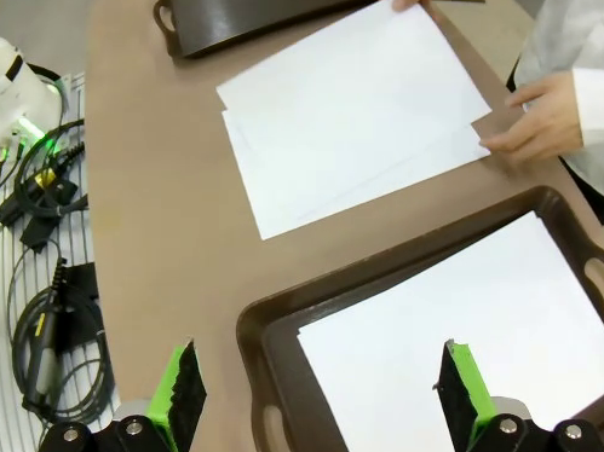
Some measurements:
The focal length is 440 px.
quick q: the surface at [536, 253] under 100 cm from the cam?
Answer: yes
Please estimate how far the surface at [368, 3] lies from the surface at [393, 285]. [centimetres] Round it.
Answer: 47 cm
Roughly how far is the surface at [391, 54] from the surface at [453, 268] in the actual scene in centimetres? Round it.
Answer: 31 cm
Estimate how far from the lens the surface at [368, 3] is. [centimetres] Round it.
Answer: 64 cm
